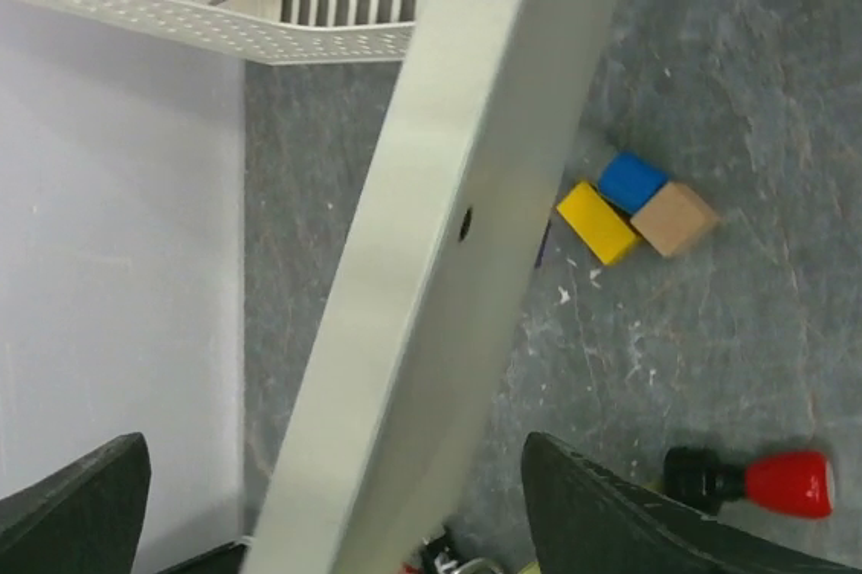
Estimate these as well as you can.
Scanning the gripper right-to-left across the camera view, does it line up with the tan wooden block near (676, 220) before or after crossing where it is now?
Answer: Before.
Scanning this image right to left, as in Arabic, would you reach the tan wooden block near (676, 220) after or before the centre?
Answer: Before.
Is the yellow block near (609, 235) neither right of the centre nor in the exact middle of the photo?
Answer: No.
Shifting the gripper to the camera's left: is that moving closer to the yellow block near (609, 235)?
Answer: No.
